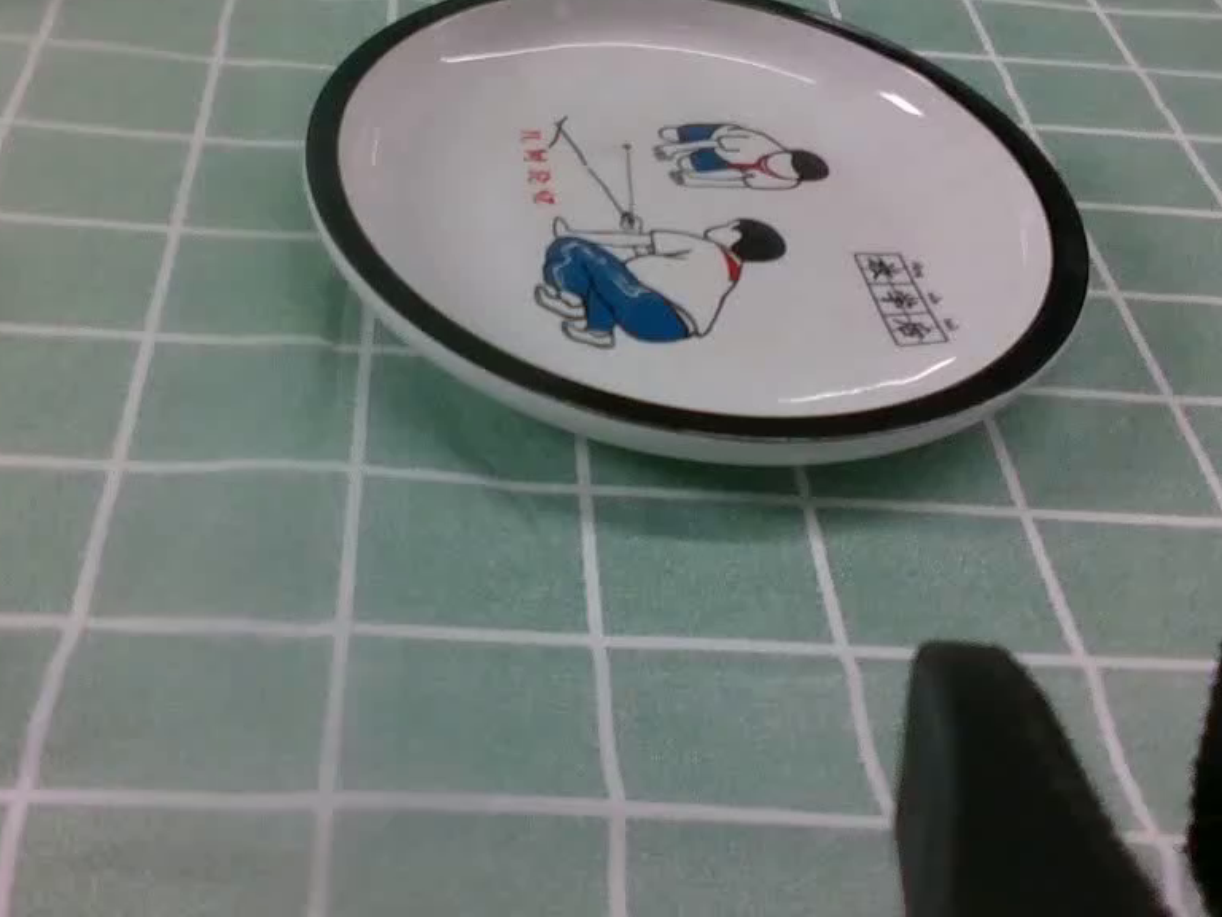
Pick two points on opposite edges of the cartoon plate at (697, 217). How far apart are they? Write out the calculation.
Physical span ~ 19.0 cm
Edges: (304, 152), (1085, 294)
Apparent span = sqrt((1085 - 304)**2 + (294 - 152)**2) = 794 px
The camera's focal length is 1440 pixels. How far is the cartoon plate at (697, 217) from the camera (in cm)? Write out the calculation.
Distance from the camera = focal length * physical span / apparent span = 1440 * 19.0 / 794 = 34.5 cm
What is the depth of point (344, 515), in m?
0.294
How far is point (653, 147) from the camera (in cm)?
39.9
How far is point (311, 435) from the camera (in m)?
0.309
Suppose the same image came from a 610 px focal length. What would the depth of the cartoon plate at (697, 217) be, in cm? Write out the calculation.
Distance from the camera = focal length * physical span / apparent span = 610 * 19.0 / 794 = 14.6 cm
